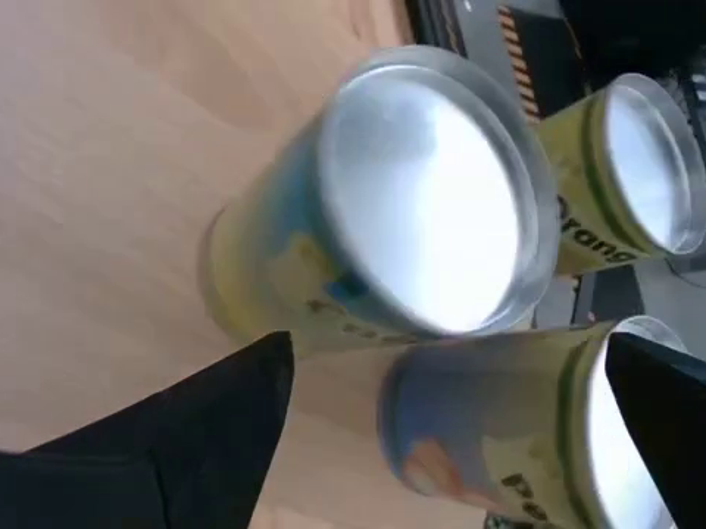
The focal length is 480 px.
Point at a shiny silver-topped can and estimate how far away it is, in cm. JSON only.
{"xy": [384, 241], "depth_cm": 10.6}
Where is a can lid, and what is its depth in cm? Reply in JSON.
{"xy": [431, 162], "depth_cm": 11.8}
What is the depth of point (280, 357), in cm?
9.5
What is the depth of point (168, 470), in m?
0.060
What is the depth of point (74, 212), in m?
0.153
